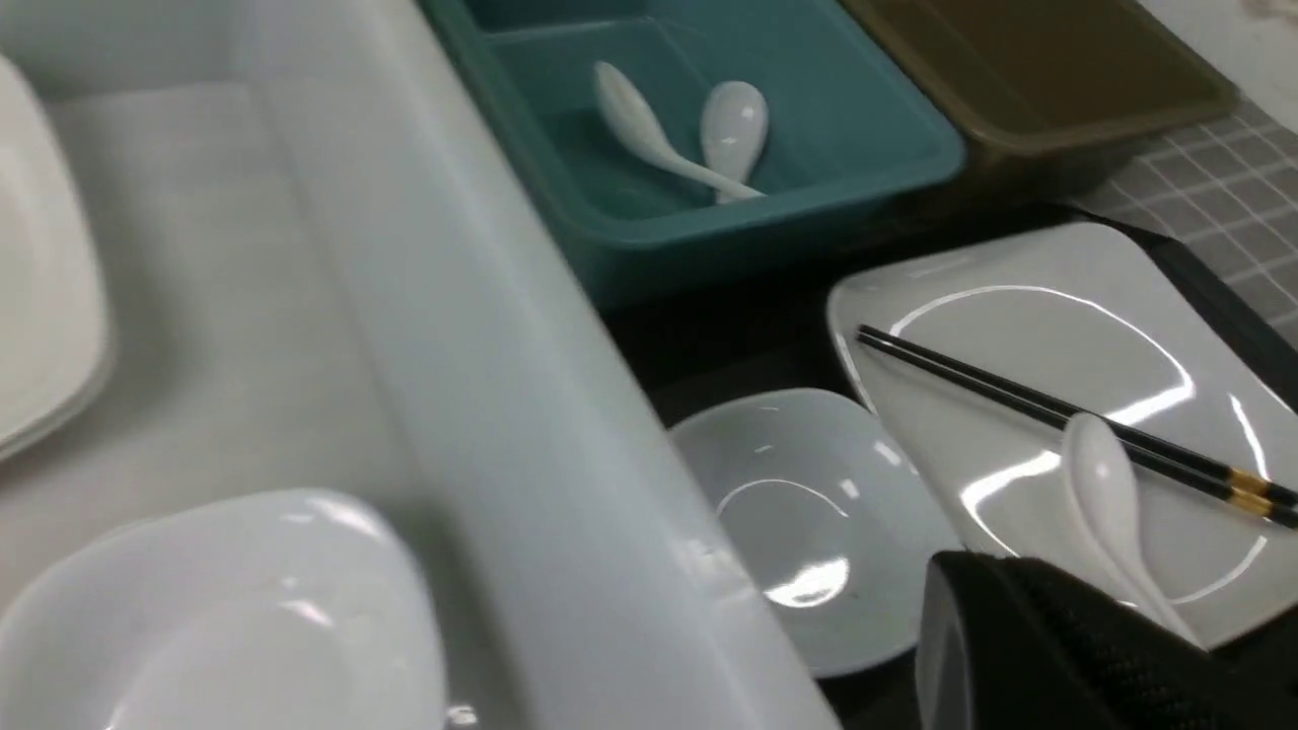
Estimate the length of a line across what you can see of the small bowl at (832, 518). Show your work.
Real size ≈ 12.5 cm
Edge pixels: (759, 394), (907, 648)
Size in the image = √((907 − 759)² + (648 − 394)²) = 294 px
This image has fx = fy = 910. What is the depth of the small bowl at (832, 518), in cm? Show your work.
Depth = focal length × real size / size in the image = 910 × 12.5 / 294 = 38.7 cm
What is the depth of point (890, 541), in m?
0.401
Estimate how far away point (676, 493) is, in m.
0.242
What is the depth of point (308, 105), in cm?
41.3
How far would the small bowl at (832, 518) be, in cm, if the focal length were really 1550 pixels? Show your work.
Depth = focal length × real size / size in the image = 1550 × 12.5 / 294 = 65.9 cm
